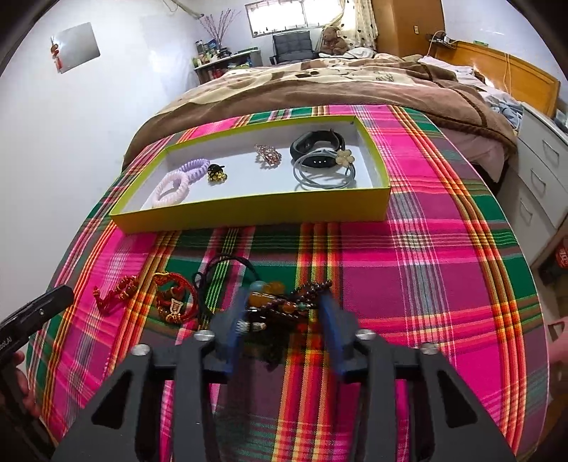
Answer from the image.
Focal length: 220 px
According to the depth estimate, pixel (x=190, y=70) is 182.0 centimetres from the camera.
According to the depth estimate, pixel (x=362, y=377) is 6.1 centimetres from the camera.
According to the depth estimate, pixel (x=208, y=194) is 22.1 centimetres from the camera.
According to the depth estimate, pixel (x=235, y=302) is 10.3 centimetres from the camera.
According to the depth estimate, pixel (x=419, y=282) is 12.1 centimetres from the camera.
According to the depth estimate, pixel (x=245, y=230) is 17.7 centimetres from the camera.
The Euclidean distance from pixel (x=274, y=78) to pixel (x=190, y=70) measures 185.9 centimetres.
